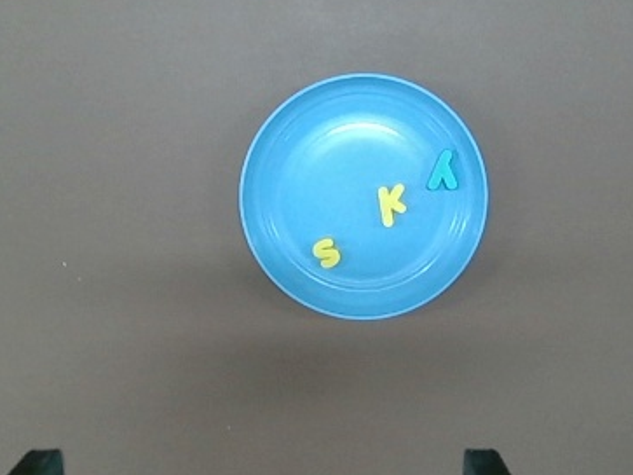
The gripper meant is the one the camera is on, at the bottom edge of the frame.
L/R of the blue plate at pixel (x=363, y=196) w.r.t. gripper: right
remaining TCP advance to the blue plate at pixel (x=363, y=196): 39.7 cm
